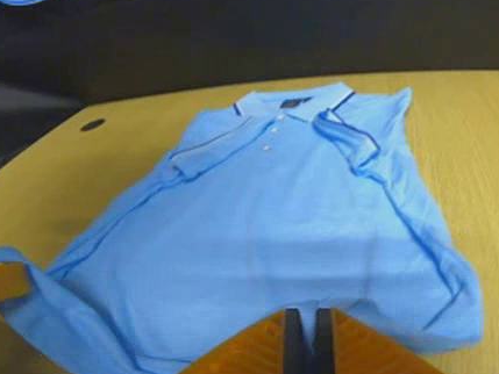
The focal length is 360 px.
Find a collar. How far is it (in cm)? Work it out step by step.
Position in the image: (258, 105)
Edge pixels: (236, 112), (345, 99)
Apparent size = √((345 - 236)² + (112 - 99)²) = 110 px
Physical size ≈ 16.9 cm
Depth = focal length · physical size / apparent size = 360 · 16.9 / 110 = 55.3 cm
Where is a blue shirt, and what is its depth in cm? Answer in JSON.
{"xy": [279, 218], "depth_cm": 30.4}
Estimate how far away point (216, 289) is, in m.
0.240
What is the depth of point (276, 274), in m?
0.250
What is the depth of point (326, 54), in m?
0.586
